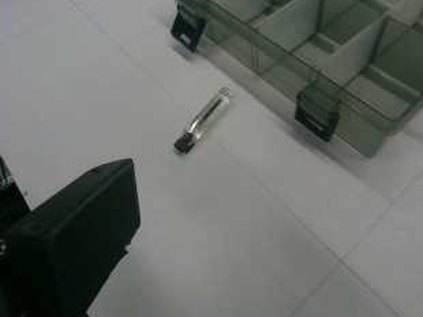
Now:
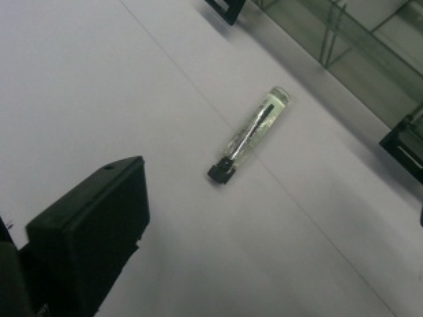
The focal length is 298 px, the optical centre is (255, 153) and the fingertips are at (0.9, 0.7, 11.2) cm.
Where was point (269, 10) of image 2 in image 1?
[221, 43]
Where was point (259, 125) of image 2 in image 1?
[211, 112]
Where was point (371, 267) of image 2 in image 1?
[293, 200]
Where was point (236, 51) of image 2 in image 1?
[197, 69]
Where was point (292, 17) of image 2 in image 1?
[237, 46]
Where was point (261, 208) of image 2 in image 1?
[213, 167]
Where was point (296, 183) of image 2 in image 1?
[238, 150]
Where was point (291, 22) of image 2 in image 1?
[236, 50]
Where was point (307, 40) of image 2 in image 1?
[246, 59]
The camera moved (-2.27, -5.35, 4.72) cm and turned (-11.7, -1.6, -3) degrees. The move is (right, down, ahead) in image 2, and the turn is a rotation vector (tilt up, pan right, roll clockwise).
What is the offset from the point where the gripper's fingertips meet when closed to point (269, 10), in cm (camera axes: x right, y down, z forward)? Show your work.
Same point in image 1: (221, 43)
Lens distortion: small
Without the rotation = (221, 43) rotated by (11.7, 1.6, 3) degrees = (234, -34)
Parallax in y = -34 - 10 = -44 px
Pixels from centre = -34 - 153 = -187 px
Depth = (focal length * move down - pixels from centre * move ahead) / parallax = (298 * (-5.35) - (-187) * 4.72) / (-44) = (-1594.3 - (-882.64)) / (-44) = -711.66 / (-44) = 16.2 cm
Right of the camera = (x - centre x) * depth / focal length = (269 - 255) * 16.2 / 298 = 0.8 cm
Down from the camera = (y - centre y) * depth / focal length = (10 - 153) * 16.2 / 298 = -7.8 cm
From the fingertips = (right, down, depth) - fingertips = (0.8, -7.8, 16.2) - (0.9, 0.7, 11.2) = (-0.1, -8.5, 5.0) cm
Would closing now pinch that exact spot? no
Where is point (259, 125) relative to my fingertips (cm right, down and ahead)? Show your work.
Same point in image 1: (211, 112)
Lens distortion: small
Without the rotation = (211, 112) rotated by (11.7, 1.6, 3) degrees = (221, 45)
Parallax in y = 45 - 125 = -80 px
Pixels from centre = 45 - 153 = -108 px
Depth = (focal length * move down - pixels from centre * move ahead) / parallax = (298 * (-5.35) - (-108) * 4.72) / (-80) = (-1594.3 - (-509.76)) / (-80) = -1084.54 / (-80) = 13.6 cm
Right of the camera = (x - centre x) * depth / focal length = (259 - 255) * 13.6 / 298 = 0.2 cm
Down from the camera = (y - centre y) * depth / focal length = (125 - 153) * 13.6 / 298 = -1.3 cm
From the fingertips = (right, down, depth) - fingertips = (0.2, -1.3, 13.6) - (0.9, 0.7, 11.2) = (-0.7, -2.0, 2.4) cm
Would closing now pinch that exact spot? no
